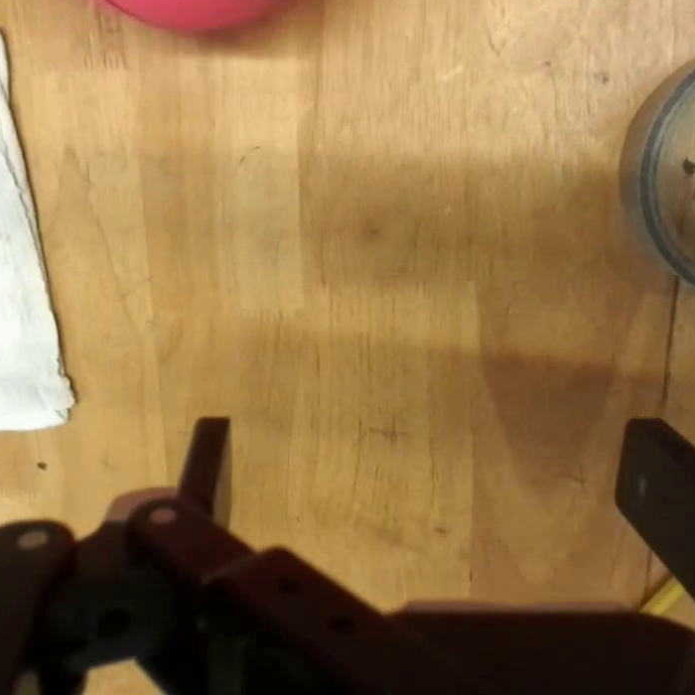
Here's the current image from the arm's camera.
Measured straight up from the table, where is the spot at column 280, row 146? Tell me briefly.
Relative to the table, the height of the spot at column 280, row 146 is 0.0cm.
